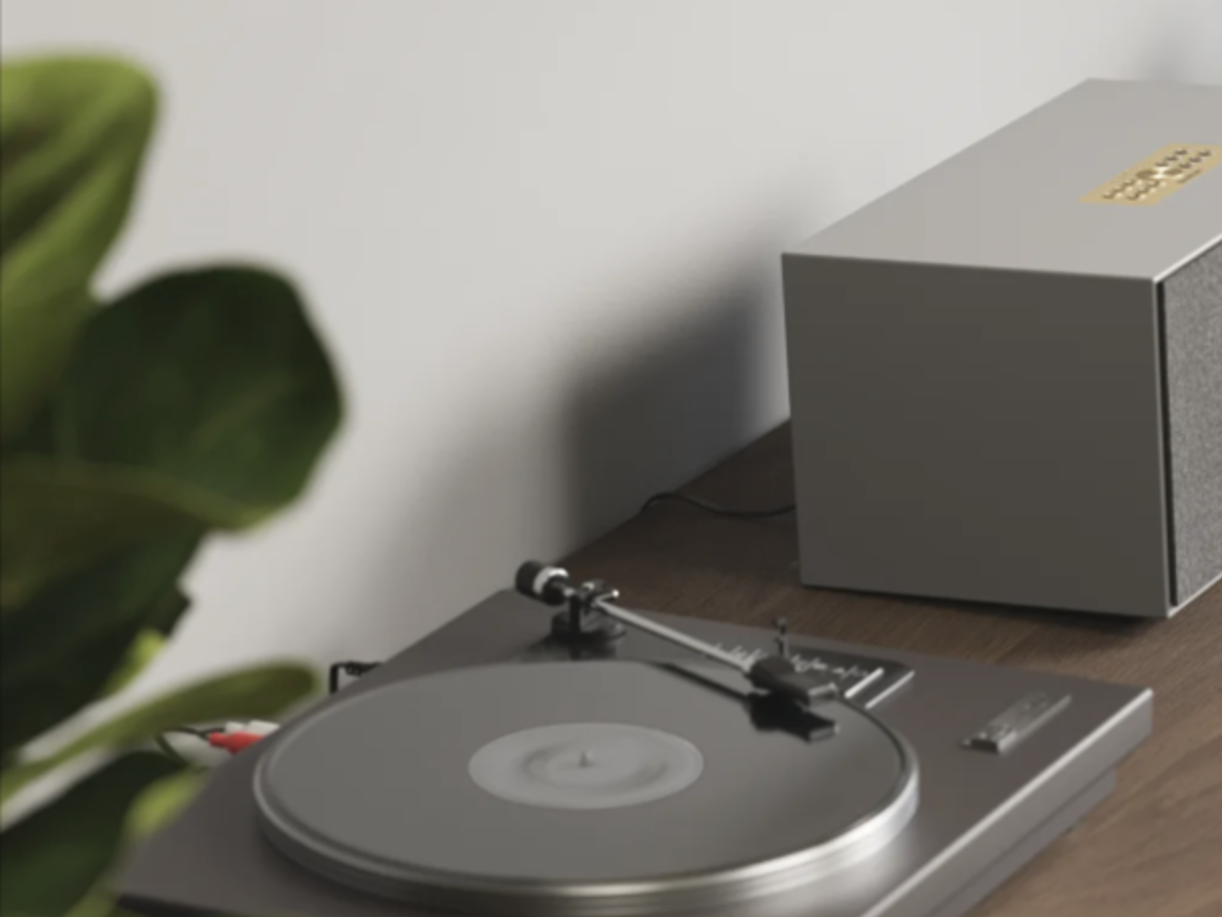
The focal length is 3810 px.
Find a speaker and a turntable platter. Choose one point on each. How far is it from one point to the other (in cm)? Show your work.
Speaker: pixel (1114, 346), depth: about 197.0 cm
Turntable platter: pixel (574, 793), depth: about 171.9 cm
Difference across the image: about 33.2 cm
Depth difference = 197.0 - 171.9 = 25.1 cm
Total distance = sqrt(difference across the image^2 + depth difference^2) = sqrt(33.2^2 + 25.1^2) = 41.6 cm
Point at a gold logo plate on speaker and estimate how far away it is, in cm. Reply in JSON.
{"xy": [1160, 175], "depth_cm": 213.0}
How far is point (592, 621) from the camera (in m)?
1.909
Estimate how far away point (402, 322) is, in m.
1.996
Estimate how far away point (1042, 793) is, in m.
1.756
